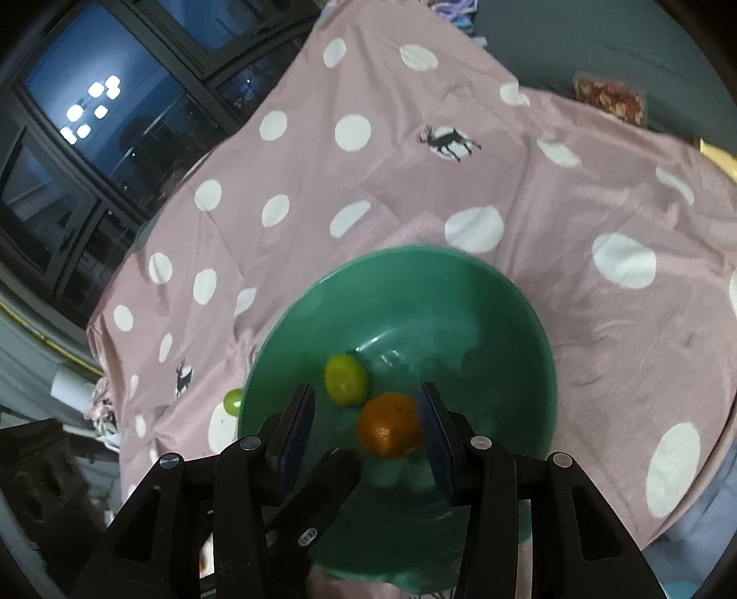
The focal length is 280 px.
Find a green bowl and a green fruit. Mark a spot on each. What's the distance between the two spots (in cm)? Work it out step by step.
Green bowl: pixel (418, 314), depth: about 22.6 cm
Green fruit: pixel (346, 379), depth: about 21.7 cm
Offset in the image plane: about 7.6 cm
Depth offset = 22.6 - 21.7 = 0.9 cm
Straight-line distance = sqrt(offset in the image plane^2 + depth offset^2) = sqrt(7.6^2 + 0.9^2) = 7.7 cm
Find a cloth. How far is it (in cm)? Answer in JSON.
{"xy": [395, 134], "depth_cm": 38.8}
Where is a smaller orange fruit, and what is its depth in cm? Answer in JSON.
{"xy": [387, 427], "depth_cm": 16.5}
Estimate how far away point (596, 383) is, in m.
0.14
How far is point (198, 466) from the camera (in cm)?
6.5
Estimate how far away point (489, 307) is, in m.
0.17
